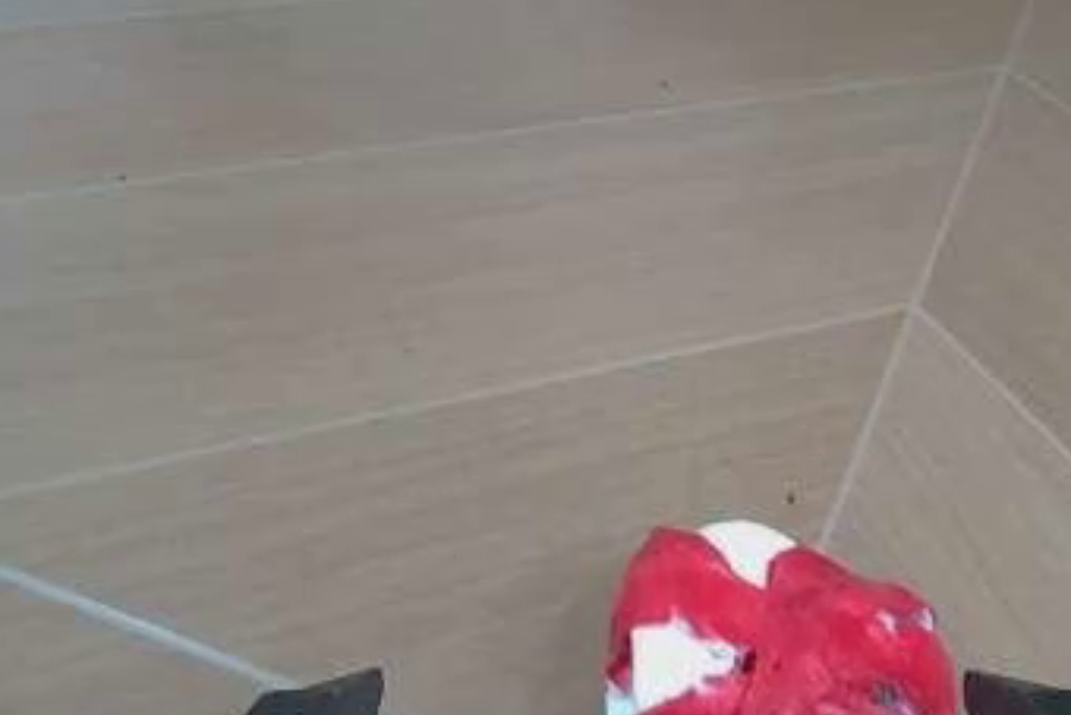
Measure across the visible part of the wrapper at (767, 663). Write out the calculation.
Real span ≈ 6.5 cm
Endpoints: (606, 663), (952, 663)
Span in the image = 952 − 606 = 346 px
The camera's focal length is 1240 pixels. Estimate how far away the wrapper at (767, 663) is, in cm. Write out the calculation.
Distance from the camera = focal length × real span / span in the image = 1240 × 6.5 / 346 = 23.3 cm
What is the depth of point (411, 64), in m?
0.491
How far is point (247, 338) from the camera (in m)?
0.346
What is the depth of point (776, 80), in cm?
50.0
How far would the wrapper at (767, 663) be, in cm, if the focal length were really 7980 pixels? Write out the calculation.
Distance from the camera = focal length × real span / span in the image = 7980 × 6.5 / 346 = 149.9 cm
